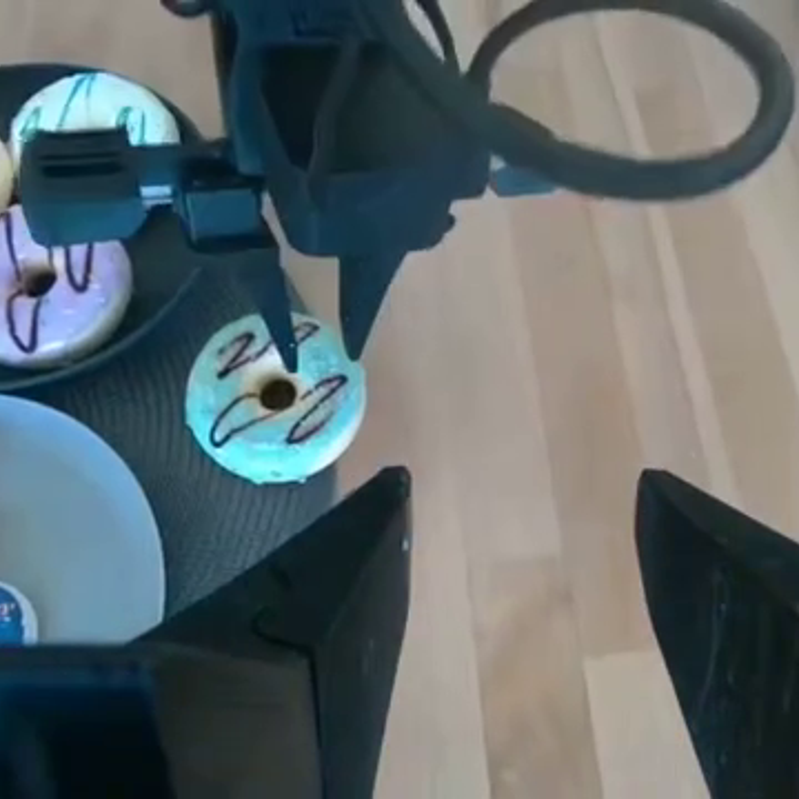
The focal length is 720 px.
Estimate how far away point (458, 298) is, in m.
0.396
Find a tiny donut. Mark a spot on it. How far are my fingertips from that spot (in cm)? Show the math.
Where the fingertips would meet: pixel (530, 518), depth ≈ 10.9 cm
Tiny donut: pixel (271, 420), depth ≈ 32.1 cm
Ahead = object depth − fingertip depth = 32.1 − 10.9 = 21.2 cm
Right of the fingertips ≈ -9.5 cm
Down from the fingertips ≈ -0.8 cm
Total distance = √(ahead² + right² + down²) = √(21.2² + (-9.5)² + (-0.8)²) = 23.2 cm
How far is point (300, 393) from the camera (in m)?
0.327
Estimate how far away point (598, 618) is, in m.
0.331
